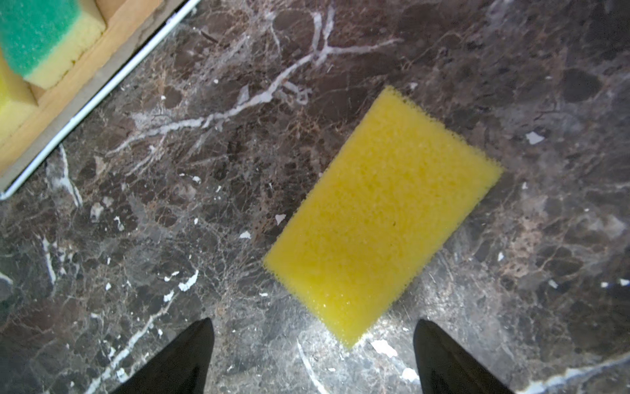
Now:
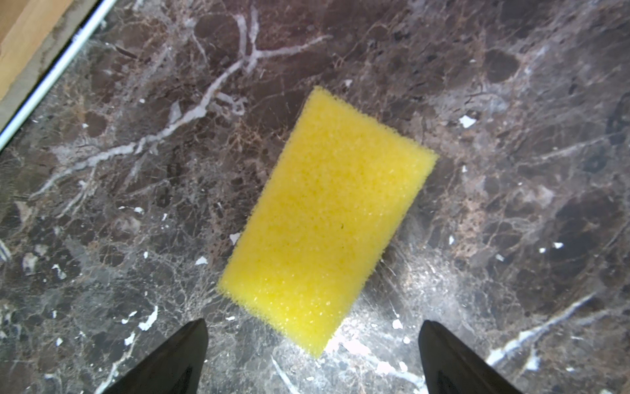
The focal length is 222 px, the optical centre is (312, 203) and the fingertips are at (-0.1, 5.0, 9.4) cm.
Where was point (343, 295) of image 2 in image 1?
[384, 292]
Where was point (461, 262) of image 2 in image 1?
[508, 281]
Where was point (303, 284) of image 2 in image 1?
[346, 273]
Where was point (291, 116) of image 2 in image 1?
[352, 111]
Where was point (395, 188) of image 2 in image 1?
[453, 195]
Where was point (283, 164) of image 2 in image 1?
[344, 155]
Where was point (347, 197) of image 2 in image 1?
[403, 196]
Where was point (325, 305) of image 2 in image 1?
[364, 298]
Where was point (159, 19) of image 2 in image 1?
[243, 10]
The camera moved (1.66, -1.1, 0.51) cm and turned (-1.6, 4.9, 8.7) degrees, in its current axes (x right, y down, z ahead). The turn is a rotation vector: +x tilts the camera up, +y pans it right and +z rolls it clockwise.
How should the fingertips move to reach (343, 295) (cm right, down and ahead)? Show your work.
In image 1: (384, 292)
Lens distortion: small
Corrected for the turn = (384, 292) rotated by (1.6, -4.9, -8.7) degrees = (375, 273)
Shift in x = 375 − 343 = 32 px
Pixels from centre = 375 − 312 = 63 px
Depth = (focal length × move right − pixels from centre × move ahead) ÷ shift = (222 × 1.66 − 63 × 0.51) ÷ 32 = (368.52 − 32.13) ÷ 32 = 336.39 ÷ 32 = 10.5 cm
Right of the camera ≈ 1.5 cm
Down from the camera ≈ 4.1 cm
Offset = (right, down, depth) − fingertips = (1.5, 4.1, 10.5) − (-0.1, 5.0, 9.4) = (1.6, -0.9, 1.1) cm
Is that point where the fingertips would close? maybe
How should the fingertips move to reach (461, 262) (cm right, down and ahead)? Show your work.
In image 1: (508, 281)
Lens distortion: small
Corrected for the turn = (508, 281) rotated by (1.6, -4.9, -8.7) degrees = (483, 242)
Shift in x = 483 − 461 = 22 px
Pixels from centre = 483 − 312 = 171 px
Depth = (focal length × move right − pixels from centre × move ahead) ÷ shift = (222 × 1.66 − 171 × 0.51) ÷ 22 = (368.52 − 87.21) ÷ 22 = 281.31 ÷ 22 = 12.8 cm
Right of the camera ≈ 8.6 cm
Down from the camera ≈ 3.2 cm
Offset = (right, down, depth) − fingertips = (8.6, 3.2, 12.8) − (-0.1, 5.0, 9.4) = (8.7, -1.8, 3.4) cm
Is that point where the fingertips would close? no
